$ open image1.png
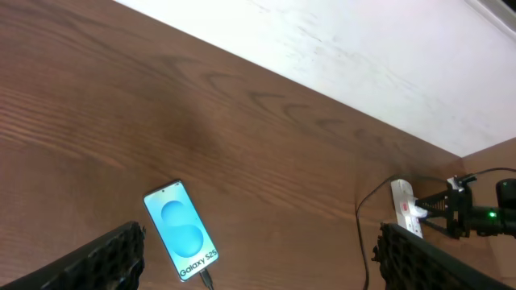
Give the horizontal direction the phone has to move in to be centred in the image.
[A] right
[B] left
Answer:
A
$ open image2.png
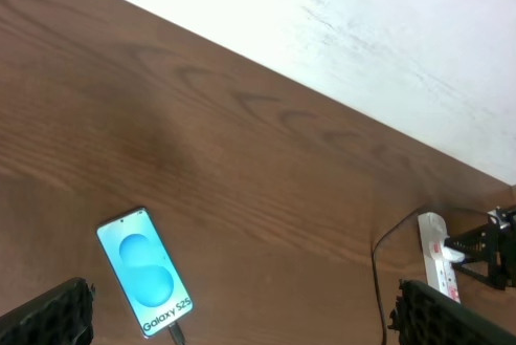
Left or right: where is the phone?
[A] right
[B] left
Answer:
B
